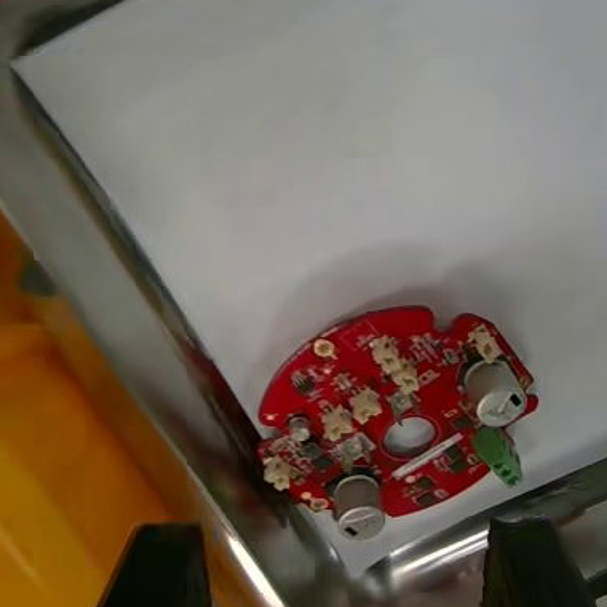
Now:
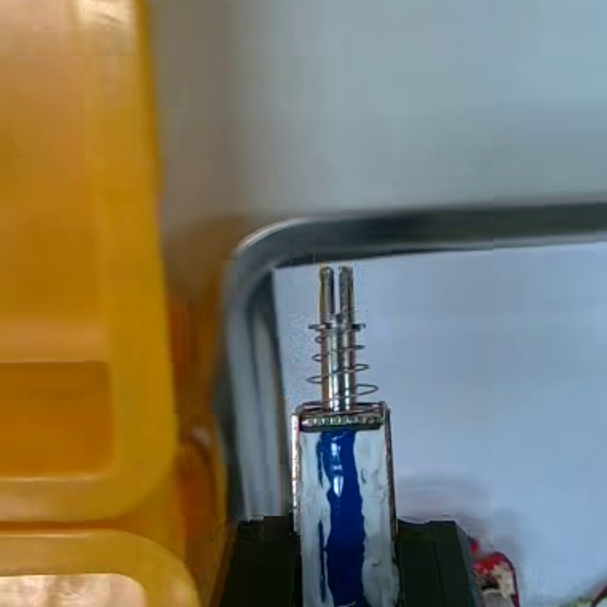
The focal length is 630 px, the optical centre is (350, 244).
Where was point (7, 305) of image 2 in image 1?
out of view
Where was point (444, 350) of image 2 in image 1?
[285, 86]
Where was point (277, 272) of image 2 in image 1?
[20, 63]
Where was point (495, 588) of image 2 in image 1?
[479, 357]
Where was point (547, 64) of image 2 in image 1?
out of view
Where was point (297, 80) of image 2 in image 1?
out of view
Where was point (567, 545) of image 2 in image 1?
[561, 279]
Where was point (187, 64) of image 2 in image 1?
out of view
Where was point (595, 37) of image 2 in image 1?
out of view
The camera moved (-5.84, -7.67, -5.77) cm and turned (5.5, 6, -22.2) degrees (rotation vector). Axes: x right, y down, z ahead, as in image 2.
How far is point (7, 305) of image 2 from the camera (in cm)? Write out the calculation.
Match in image 1: out of view, so can't triangulate
Depth ≈ 22.8 cm
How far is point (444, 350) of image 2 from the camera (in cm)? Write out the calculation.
Match in image 1: (285, 86)
Lens distortion: small
Corrected for the turn = (285, 86) rotated by (-5.5, -6, 22.2) degrees = (274, 121)
Shift in y = 121 − 350 = -229 px
Pixels from centre = 121 − 244 = -123 px
Depth = (focal length × move down − pixels from centre × move ahead) / shift = (630 × (-7.67) − (-123) × (-5.77)) / (-229) = (-4832.1 − 709.71) / (-229) = -5541.81 / (-229) = 24.2 cm
